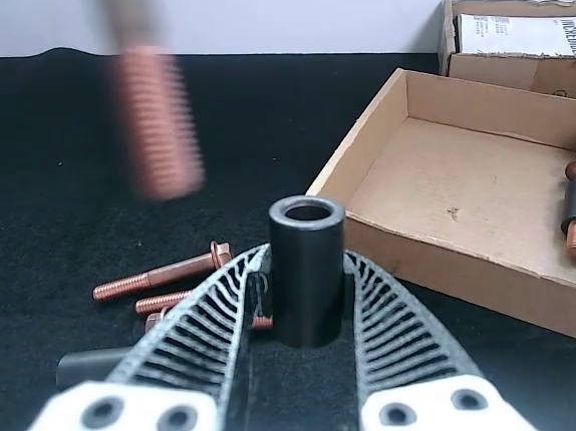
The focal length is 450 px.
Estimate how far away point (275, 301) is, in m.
0.121
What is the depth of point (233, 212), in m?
0.300
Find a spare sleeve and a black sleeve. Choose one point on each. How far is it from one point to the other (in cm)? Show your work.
Spare sleeve: pixel (90, 363), depth ~ 20.8 cm
Black sleeve: pixel (307, 280), depth ~ 11.4 cm
Gap in the image plane ~ 11.6 cm
Depth gap = 20.8 - 11.4 = 9.4 cm
Distance = sqrt(gap in the image plane**2 + depth gap**2) = sqrt(11.6**2 + 9.4**2) = 14.9 cm
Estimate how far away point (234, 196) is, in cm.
31.1
